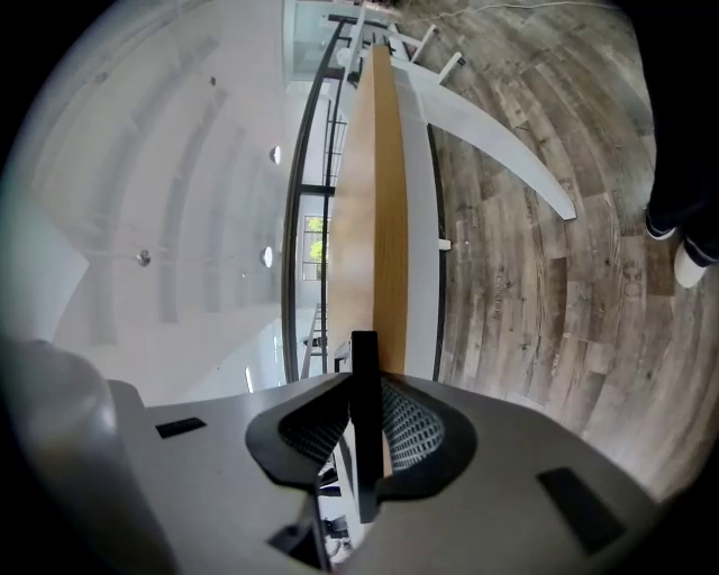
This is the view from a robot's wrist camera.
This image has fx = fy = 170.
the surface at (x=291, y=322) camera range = 92.2 centimeters.
